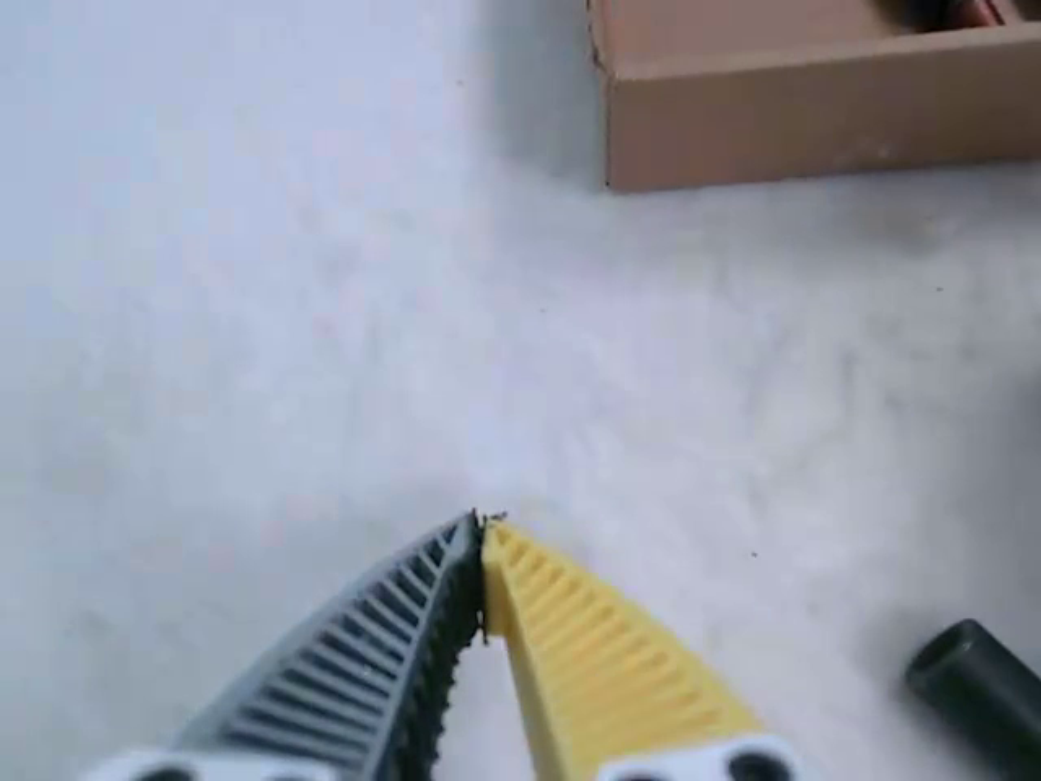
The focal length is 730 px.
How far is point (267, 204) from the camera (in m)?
0.204
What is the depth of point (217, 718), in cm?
8.2
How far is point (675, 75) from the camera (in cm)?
15.0
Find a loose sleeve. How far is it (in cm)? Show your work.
Location: (976, 684)
Edges: (958, 735), (1028, 669)
Size in pixels = sqrt((1028 - 958)**2 + (735 - 669)**2) = 96 px
Real size ~ 1.7 cm
Depth = focal length * real size / size in pixels = 730 * 1.7 / 96 = 12.9 cm
